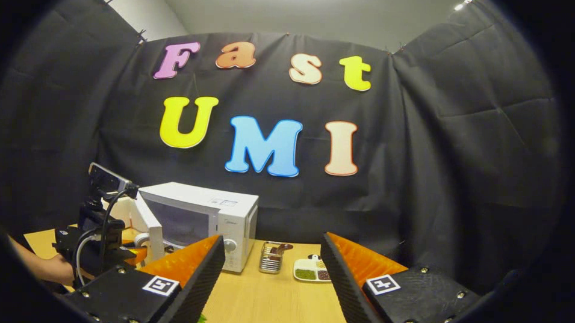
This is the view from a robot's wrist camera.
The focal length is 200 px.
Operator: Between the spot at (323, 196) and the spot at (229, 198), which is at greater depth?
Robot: The spot at (323, 196), it's more distant.
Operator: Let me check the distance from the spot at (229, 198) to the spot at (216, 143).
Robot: That's roughly 352 mm.
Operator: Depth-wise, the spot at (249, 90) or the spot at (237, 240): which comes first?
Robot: The spot at (237, 240) is nearer.
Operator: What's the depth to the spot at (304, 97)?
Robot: That's 945 mm.
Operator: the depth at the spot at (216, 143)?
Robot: Roughly 882 mm.
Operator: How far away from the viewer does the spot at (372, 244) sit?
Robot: The spot at (372, 244) sits about 862 mm away.
